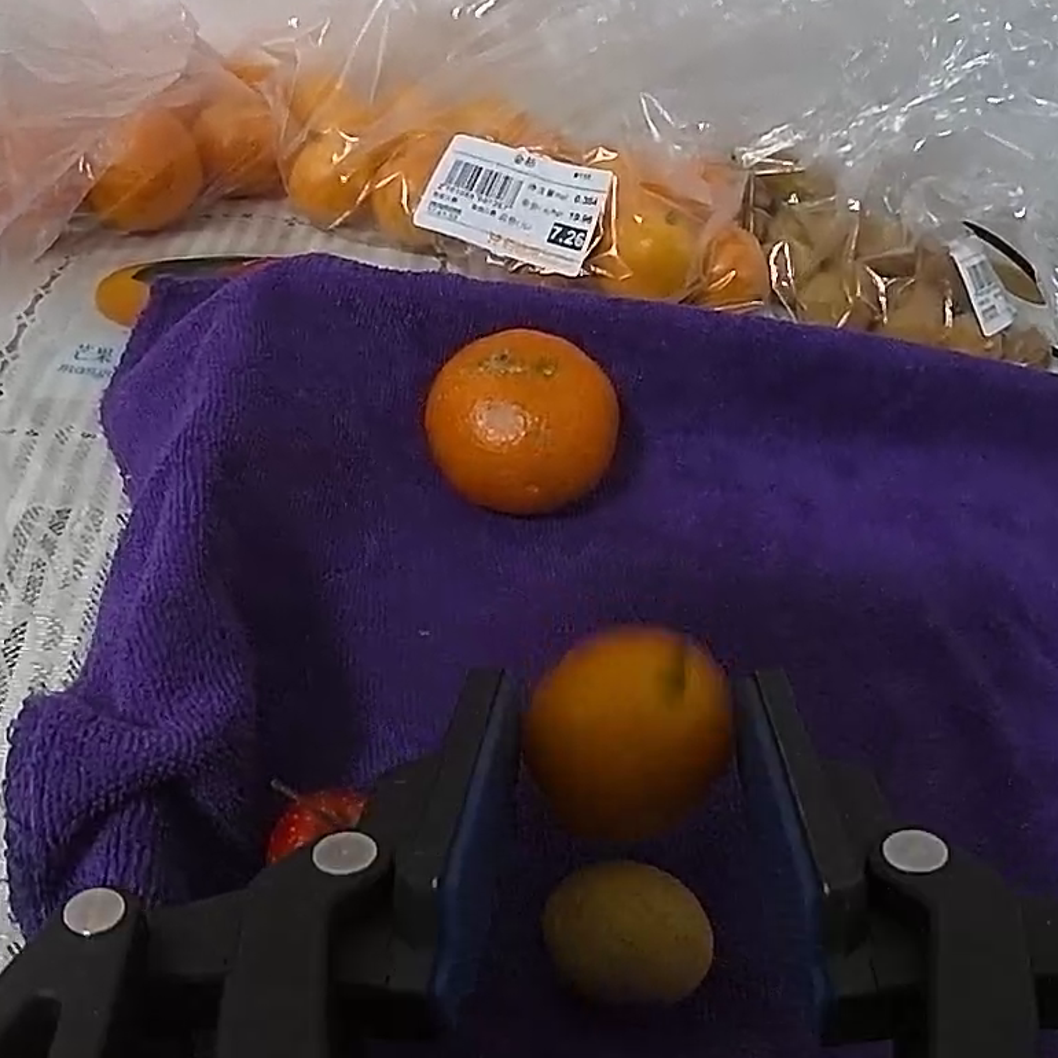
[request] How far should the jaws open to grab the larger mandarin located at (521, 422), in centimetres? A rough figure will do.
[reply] Roughly 4 cm
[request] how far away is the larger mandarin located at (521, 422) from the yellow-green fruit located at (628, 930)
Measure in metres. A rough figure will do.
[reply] Roughly 0.10 m
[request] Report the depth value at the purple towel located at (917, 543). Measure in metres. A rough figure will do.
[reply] Roughly 0.22 m
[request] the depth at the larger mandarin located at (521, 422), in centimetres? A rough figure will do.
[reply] Roughly 17 cm
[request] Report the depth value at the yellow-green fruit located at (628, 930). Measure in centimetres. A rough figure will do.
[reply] Roughly 11 cm
